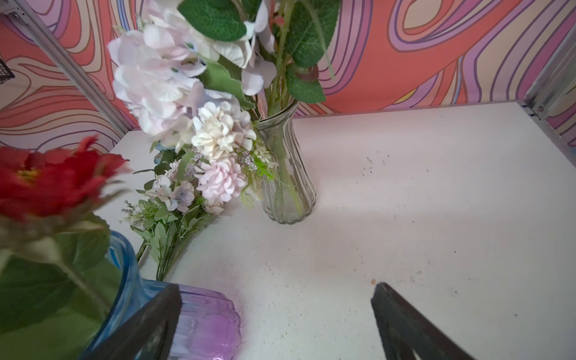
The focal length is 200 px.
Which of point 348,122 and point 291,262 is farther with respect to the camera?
point 348,122

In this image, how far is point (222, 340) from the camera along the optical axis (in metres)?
0.24

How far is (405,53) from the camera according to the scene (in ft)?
1.44

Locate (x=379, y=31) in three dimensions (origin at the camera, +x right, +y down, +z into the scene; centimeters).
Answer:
(21.8, -29.0, 42.2)

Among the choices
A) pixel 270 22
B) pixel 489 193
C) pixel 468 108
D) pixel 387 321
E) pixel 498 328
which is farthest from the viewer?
pixel 468 108

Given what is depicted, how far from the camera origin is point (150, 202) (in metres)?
0.37

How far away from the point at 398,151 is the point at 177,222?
1.502 ft

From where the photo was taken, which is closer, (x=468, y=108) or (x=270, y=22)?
(x=270, y=22)

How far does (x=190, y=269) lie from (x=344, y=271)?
0.869 ft

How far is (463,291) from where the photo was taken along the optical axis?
258 millimetres

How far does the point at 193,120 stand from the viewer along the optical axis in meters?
0.14

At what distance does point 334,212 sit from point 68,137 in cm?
81.8

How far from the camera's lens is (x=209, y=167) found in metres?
0.14

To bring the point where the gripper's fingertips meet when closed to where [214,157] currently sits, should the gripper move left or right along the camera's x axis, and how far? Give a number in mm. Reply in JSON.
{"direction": "left", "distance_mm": 39}

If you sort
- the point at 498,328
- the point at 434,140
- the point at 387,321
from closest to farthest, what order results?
the point at 387,321 < the point at 498,328 < the point at 434,140

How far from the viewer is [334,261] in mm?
315

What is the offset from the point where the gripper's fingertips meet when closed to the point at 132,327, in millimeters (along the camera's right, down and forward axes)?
(-46, -5, -29)

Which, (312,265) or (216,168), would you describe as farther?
(312,265)

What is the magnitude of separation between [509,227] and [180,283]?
516 mm

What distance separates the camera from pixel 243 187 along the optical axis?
153 millimetres

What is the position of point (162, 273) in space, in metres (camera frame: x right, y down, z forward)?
(-0.200, 0.155, 0.355)

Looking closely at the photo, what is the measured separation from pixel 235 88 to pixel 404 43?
0.46 m

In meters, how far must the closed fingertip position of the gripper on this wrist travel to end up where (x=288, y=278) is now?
0.24

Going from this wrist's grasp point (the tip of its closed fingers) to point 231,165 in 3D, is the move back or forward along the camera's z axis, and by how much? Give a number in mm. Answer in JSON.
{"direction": "forward", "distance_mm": 44}

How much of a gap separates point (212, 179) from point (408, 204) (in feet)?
1.12

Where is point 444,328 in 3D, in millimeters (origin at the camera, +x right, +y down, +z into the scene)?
(202, 168, 241)

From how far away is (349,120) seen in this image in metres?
0.51
